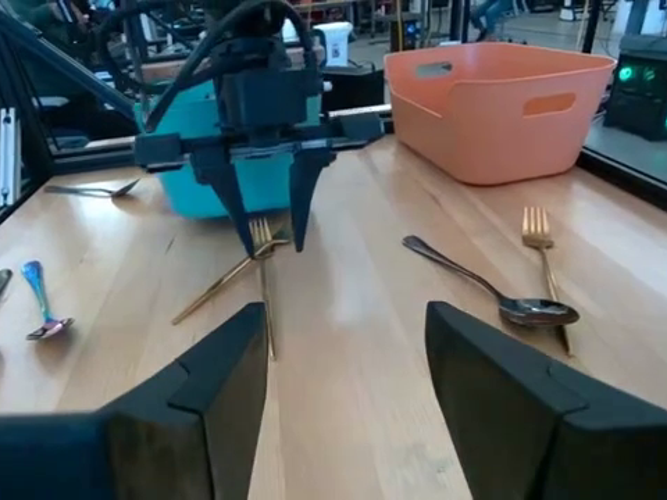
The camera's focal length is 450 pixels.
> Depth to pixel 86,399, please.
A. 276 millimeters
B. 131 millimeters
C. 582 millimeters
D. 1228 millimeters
A.
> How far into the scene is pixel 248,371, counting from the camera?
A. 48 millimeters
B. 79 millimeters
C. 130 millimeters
B.
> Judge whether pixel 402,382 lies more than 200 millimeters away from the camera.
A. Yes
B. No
A.
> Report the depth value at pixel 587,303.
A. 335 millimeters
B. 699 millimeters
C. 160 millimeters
A.
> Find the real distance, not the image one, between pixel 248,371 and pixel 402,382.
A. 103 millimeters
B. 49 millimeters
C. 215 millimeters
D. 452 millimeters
C.
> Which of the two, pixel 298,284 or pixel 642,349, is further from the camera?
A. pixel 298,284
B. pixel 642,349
A.
